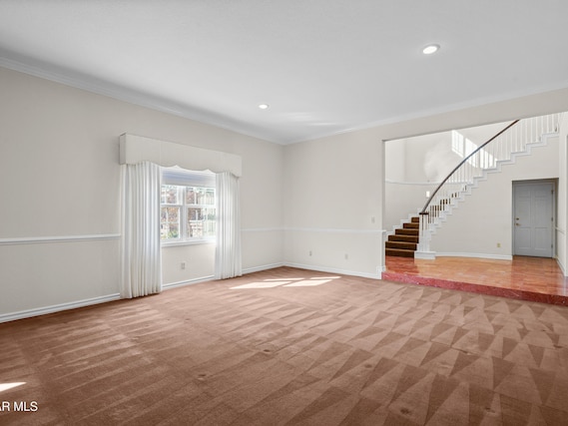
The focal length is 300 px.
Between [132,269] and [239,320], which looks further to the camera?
[132,269]

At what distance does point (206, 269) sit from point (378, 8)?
468 centimetres

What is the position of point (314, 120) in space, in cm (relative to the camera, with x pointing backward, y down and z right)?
(-554, -174, 58)

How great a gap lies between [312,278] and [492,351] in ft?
10.9

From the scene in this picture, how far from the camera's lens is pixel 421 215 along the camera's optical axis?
764cm

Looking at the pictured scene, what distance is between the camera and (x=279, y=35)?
294 cm

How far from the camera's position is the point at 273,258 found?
6879 mm

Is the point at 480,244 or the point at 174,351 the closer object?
the point at 174,351

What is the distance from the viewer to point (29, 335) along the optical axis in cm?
310

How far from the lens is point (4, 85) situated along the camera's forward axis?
3.47 metres

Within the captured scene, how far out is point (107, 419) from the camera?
72.6 inches

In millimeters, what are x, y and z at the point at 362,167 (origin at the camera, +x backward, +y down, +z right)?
(-5883, -917, 1577)

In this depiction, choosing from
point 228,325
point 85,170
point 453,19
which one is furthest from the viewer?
point 85,170

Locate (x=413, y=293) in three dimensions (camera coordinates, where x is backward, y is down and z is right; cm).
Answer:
(-461, 127, 203)

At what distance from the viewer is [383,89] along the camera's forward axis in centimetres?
420

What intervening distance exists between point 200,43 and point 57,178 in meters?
2.52

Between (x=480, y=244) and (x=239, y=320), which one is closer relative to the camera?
(x=239, y=320)

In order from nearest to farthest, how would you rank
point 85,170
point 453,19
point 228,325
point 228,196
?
point 453,19, point 228,325, point 85,170, point 228,196

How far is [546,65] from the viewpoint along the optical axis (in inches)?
138

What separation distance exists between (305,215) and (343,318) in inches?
137

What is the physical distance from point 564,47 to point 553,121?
4.83m

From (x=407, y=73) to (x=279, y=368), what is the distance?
12.0 feet

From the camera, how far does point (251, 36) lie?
2967 mm
